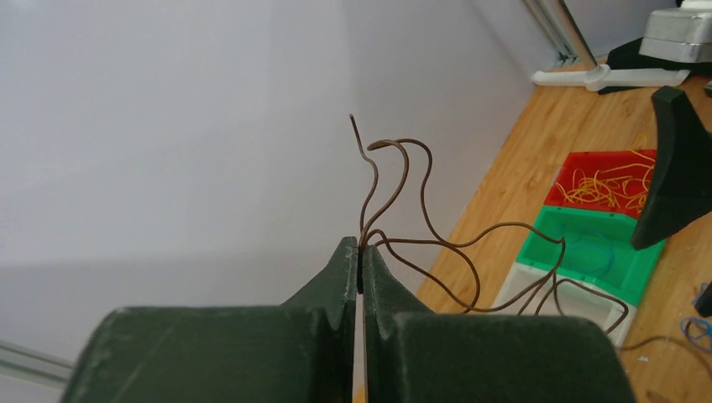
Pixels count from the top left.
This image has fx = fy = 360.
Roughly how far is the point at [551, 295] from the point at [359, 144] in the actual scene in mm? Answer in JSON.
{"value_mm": 469}

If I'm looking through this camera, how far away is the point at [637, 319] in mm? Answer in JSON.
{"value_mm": 529}

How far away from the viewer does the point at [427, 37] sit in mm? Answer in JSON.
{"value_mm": 821}

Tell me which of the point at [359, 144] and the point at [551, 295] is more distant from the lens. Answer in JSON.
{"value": "point at [359, 144]"}

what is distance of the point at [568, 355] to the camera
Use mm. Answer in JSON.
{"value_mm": 32}

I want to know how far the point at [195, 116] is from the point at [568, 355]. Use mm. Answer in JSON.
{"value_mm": 700}

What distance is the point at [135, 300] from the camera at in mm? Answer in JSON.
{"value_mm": 634}

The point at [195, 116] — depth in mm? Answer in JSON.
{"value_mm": 635}

